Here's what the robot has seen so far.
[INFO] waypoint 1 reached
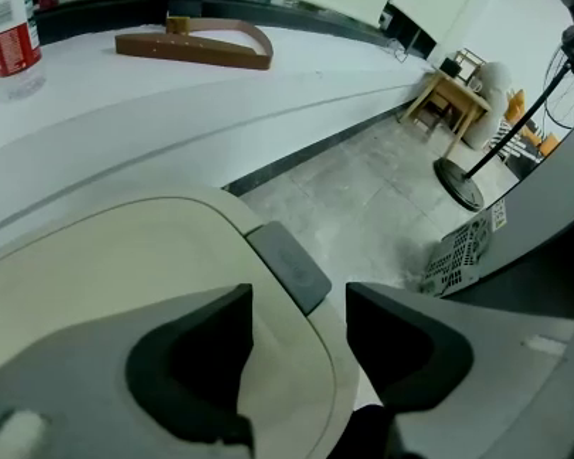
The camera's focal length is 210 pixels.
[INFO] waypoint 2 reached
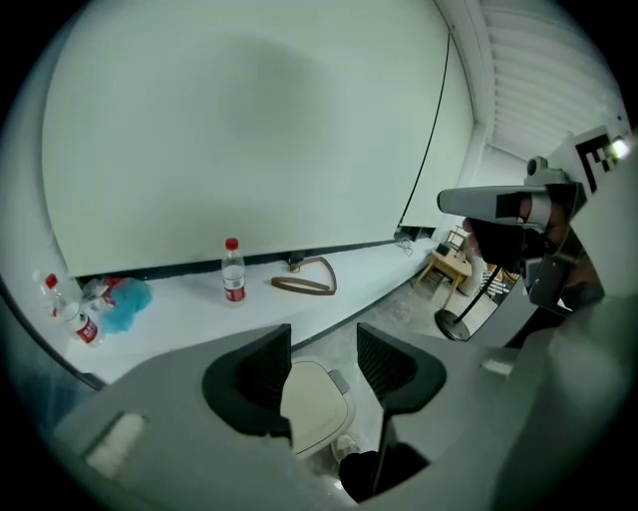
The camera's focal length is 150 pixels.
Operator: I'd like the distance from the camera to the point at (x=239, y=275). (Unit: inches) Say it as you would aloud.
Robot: Fifteen inches.
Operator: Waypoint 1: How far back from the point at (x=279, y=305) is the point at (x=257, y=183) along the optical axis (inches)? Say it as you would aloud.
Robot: Twenty inches.
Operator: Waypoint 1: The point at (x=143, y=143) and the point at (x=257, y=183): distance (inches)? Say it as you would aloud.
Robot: Sixteen inches.
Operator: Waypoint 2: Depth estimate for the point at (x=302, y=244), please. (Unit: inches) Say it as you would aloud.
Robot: Twenty-four inches.
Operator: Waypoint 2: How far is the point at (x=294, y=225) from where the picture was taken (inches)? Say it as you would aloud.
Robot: Twenty-one inches.
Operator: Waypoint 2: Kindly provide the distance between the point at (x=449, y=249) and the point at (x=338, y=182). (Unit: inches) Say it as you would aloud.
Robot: Fifty-eight inches.
